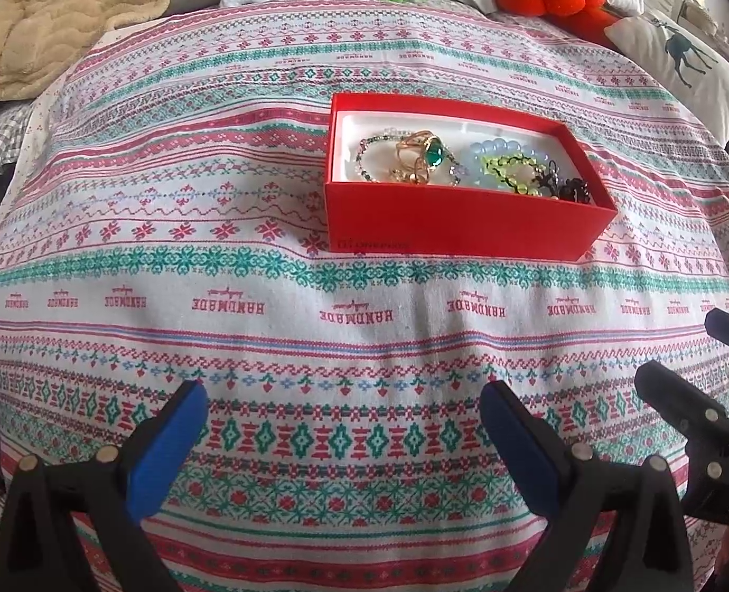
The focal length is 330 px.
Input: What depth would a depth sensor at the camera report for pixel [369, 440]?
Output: 14.3 cm
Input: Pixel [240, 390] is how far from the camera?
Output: 14.6 cm
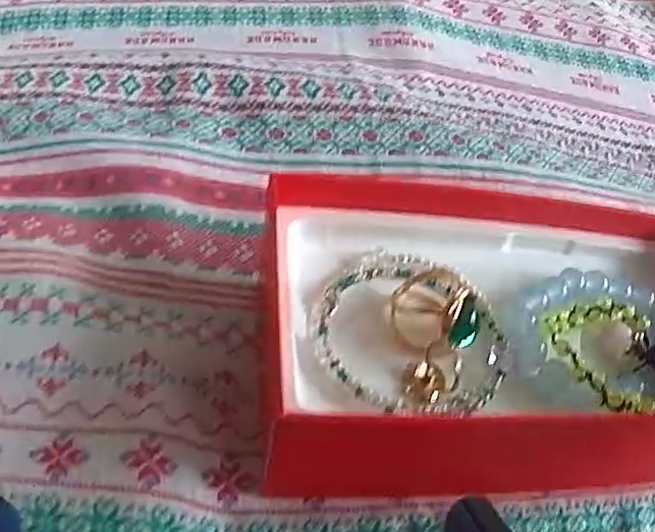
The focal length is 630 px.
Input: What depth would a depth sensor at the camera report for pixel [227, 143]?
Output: 27.7 cm
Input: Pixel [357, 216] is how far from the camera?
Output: 21.9 cm
